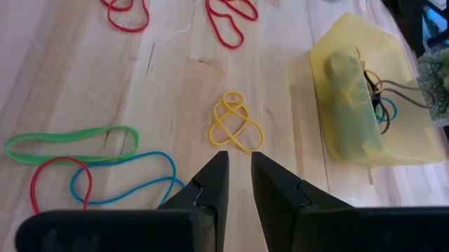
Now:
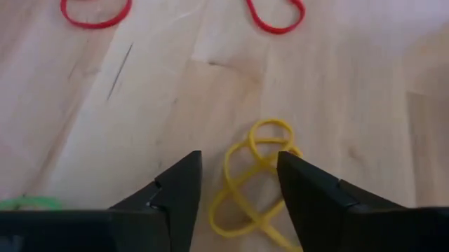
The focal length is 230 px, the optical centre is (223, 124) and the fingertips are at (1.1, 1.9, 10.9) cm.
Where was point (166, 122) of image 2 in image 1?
[180, 91]
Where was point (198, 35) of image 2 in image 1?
[190, 44]
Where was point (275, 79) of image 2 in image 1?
[232, 73]
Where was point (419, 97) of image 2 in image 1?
[295, 87]
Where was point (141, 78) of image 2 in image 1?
[163, 65]
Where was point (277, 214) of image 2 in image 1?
[239, 134]
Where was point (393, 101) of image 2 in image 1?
[284, 88]
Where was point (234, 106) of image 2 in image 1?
[214, 84]
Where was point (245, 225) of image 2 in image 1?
[226, 139]
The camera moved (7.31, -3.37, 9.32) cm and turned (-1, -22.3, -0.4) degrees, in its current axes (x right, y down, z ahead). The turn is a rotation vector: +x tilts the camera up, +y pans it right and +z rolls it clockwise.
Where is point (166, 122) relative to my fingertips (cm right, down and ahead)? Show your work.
Same point in image 1: (180, 91)
Lens distortion: small
With the camera's turn undone = (180, 91) rotated by (1, 22.3, 0.4) degrees = (271, 87)
Disparity in x = 271 - 166 = 105 px
Pixels from centre = 271 - 223 = 48 px
Depth = (focal length × move right - pixels from centre × move ahead) / disparity = (230 × 7.31 - 48 × 9.32) / 105 = (1681.3 - 447.36) / 105 = 1233.94 / 105 = 11.8 cm
Right of the camera = (x - centre x) × depth / focal length = (166 - 223) × 11.8 / 230 = -2.9 cm
Down from the camera = (y - centre y) × depth / focal length = (122 - 124) × 11.8 / 230 = -0.1 cm
From the fingertips = (right, down, depth) - fingertips = (-2.9, -0.1, 11.8) - (1.1, 1.9, 10.9) = (-4.0, -2.0, 0.9) cm
Would the fingertips close on that exact spot? maybe
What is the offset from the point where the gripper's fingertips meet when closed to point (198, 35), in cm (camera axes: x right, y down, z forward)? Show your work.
Same point in image 1: (190, 44)
Lens distortion: small
With the camera's turn undone = (190, 44) rotated by (1, 22.3, 0.4) degrees = (282, 38)
Disparity in x = 282 - 198 = 84 px
Pixels from centre = 282 - 223 = 59 px
Depth = (focal length × move right - pixels from centre × move ahead) / disparity = (230 × 7.31 - 59 × 9.32) / 84 = (1681.3 - 549.88) / 84 = 1131.42 / 84 = 13.5 cm
Right of the camera = (x - centre x) × depth / focal length = (198 - 223) × 13.5 / 230 = -1.5 cm
Down from the camera = (y - centre y) × depth / focal length = (35 - 124) × 13.5 / 230 = -5.2 cm
From the fingertips = (right, down, depth) - fingertips = (-1.5, -5.2, 13.5) - (1.1, 1.9, 10.9) = (-2.6, -7.1, 2.6) cm
Would the fingertips close on that exact spot? no
